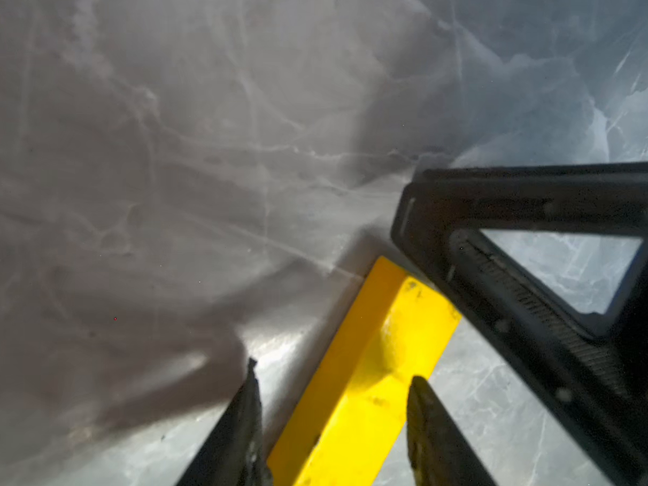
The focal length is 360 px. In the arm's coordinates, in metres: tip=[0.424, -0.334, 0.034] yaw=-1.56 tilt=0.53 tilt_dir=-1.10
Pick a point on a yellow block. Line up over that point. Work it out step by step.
Yellow block: pixel (389, 342)
Spot straight below the gripper: (330, 384)
Offset right in the picture ≈ 0.017 m
Offset up in the picture ≈ 0.009 m
Picture right, in the arm's axes = (cos(yaw), sin(yaw)) = (cos(-1.56), sin(-1.56)) = (0.011, -1.000)
Picture up, in the arm's axes = (-sin(yaw), cos(yaw)) = (1.000, 0.011)
Move = offset right · picture right + offset up · picture up = 0.017 · (0.011, -1.000) + 0.009 · (1.000, 0.011) = (0.009, -0.017) m
New position = tip + move = (0.424, -0.334) + (0.009, -0.017) = (0.433, -0.351) m
Length of the move = √(0.009² + (-0.017)²) = 0.019 m
Lined up before moving (within 0.02 m)? 0.019 < 0.02, so yes
